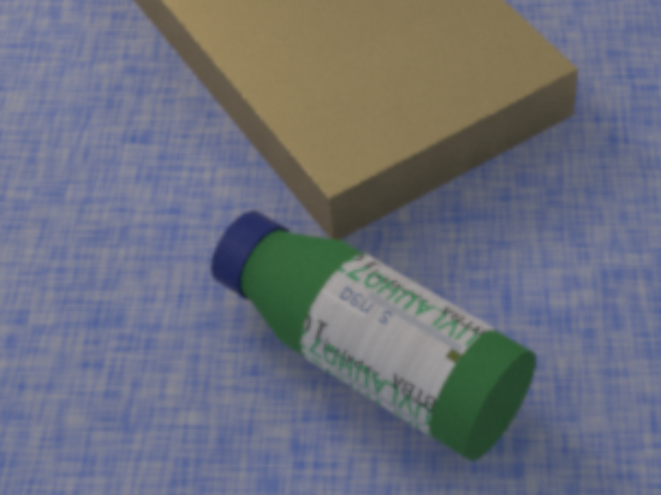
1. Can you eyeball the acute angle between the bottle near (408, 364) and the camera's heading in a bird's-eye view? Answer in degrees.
47 degrees
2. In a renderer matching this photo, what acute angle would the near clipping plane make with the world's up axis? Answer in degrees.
52 degrees
